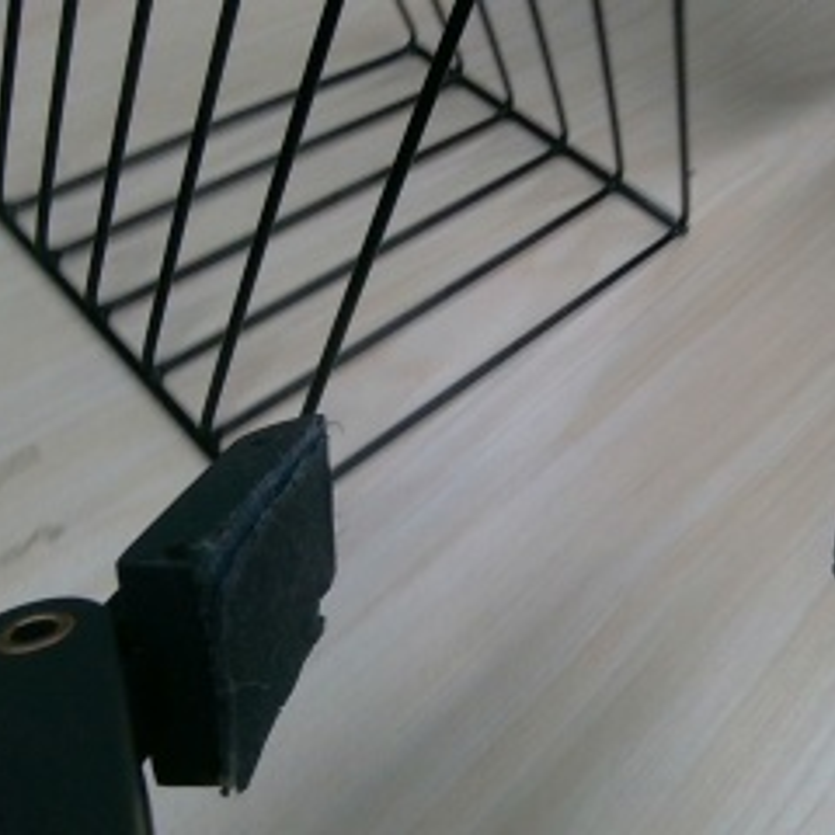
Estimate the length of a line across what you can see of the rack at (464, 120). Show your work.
True size: about 23.4 cm
Opposite edges: (15, 238), (673, 238)
Size in pixels = 673 - 15 = 658 px
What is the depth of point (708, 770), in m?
0.188
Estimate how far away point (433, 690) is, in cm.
19.0
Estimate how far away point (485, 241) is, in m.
0.284
